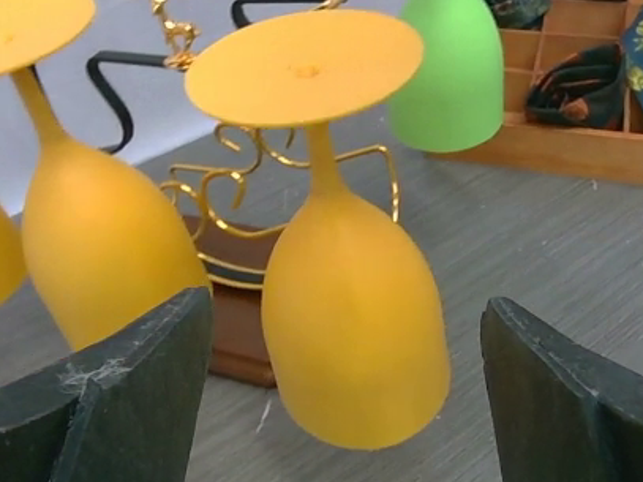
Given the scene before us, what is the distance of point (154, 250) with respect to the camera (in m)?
0.300

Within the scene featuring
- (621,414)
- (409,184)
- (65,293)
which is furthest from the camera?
(409,184)

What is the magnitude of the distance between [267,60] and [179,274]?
0.149 metres

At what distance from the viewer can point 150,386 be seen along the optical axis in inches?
4.17

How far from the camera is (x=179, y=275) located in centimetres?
31.7

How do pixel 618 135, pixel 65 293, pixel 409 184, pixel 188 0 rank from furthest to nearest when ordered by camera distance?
pixel 188 0 → pixel 409 184 → pixel 618 135 → pixel 65 293

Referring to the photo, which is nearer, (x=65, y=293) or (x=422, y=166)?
(x=65, y=293)

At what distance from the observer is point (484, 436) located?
38.1 cm

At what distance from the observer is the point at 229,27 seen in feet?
2.088

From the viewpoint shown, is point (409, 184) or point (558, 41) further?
point (558, 41)

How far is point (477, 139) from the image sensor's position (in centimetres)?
41.3

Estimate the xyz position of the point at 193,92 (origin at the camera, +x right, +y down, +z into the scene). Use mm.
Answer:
(-38, -44, 186)

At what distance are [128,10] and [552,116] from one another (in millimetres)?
392

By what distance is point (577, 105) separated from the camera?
510 mm

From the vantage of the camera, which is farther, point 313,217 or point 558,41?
point 558,41

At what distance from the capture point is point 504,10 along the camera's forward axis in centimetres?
63.7

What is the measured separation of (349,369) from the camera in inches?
9.62

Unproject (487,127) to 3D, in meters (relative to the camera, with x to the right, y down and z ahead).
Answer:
(0.112, -0.076, 0.410)

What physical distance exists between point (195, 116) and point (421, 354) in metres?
0.483

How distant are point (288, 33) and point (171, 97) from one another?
1.508 ft

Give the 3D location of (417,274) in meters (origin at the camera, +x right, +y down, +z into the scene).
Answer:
(0.040, 0.014, 0.254)

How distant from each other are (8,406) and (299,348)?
0.564ft

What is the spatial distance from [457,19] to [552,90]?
197mm
